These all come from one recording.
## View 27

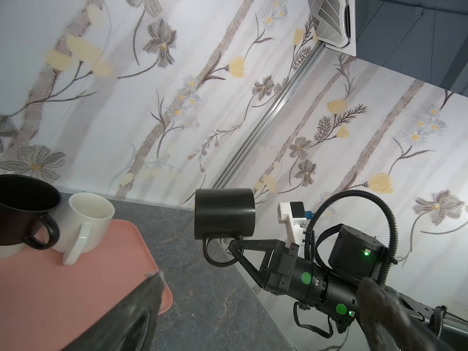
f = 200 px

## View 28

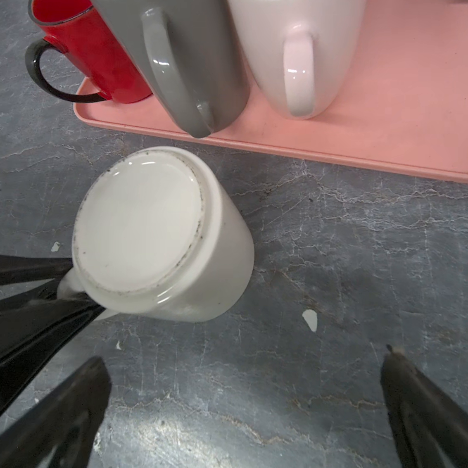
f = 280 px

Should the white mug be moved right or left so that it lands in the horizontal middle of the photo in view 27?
right

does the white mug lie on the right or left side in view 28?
left

